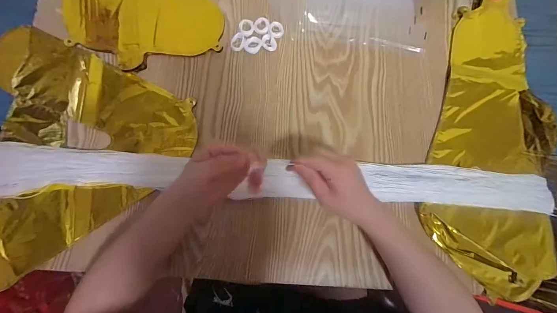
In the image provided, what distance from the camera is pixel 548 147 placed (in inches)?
17.72

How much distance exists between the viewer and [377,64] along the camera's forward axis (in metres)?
0.464

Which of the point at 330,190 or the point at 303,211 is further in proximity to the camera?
the point at 303,211

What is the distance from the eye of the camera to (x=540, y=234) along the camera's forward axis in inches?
16.36

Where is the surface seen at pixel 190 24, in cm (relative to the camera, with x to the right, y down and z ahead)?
(-14.6, -21.9, 46.1)

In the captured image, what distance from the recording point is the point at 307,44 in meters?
0.462

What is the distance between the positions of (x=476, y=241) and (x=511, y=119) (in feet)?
0.656

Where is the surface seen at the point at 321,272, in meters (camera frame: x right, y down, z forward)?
(0.060, 0.163, 0.392)

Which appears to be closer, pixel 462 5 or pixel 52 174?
pixel 52 174

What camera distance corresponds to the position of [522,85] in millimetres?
460

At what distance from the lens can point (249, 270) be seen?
1.271 feet

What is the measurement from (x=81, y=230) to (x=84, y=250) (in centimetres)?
2.8

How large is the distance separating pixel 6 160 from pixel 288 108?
0.412m

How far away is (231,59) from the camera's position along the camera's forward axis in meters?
0.451

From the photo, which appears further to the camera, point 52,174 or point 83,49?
point 83,49

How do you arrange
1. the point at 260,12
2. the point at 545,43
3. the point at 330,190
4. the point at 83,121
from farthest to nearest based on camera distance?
1. the point at 545,43
2. the point at 260,12
3. the point at 83,121
4. the point at 330,190

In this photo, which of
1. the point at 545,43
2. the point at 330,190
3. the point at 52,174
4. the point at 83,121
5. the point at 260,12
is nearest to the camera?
the point at 330,190

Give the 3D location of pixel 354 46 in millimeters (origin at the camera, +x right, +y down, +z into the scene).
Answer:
(125, -181, 468)

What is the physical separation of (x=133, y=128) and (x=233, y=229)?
212 mm

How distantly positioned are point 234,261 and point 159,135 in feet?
0.709

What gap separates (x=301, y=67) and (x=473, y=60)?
275mm

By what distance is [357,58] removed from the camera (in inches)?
18.27

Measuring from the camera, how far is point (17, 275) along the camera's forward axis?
0.365 metres
